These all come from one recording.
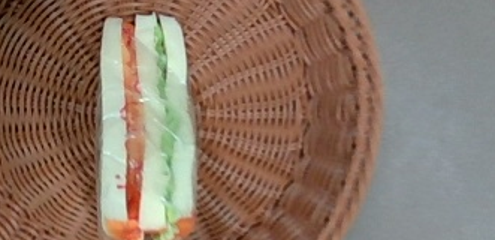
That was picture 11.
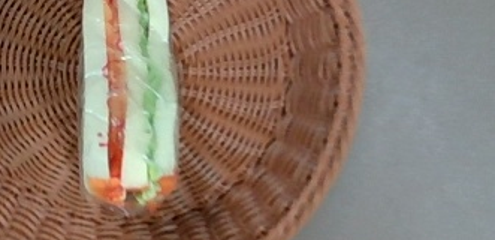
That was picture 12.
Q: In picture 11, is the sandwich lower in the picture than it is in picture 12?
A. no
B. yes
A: B
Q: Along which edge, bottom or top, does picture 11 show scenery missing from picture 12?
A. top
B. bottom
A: A
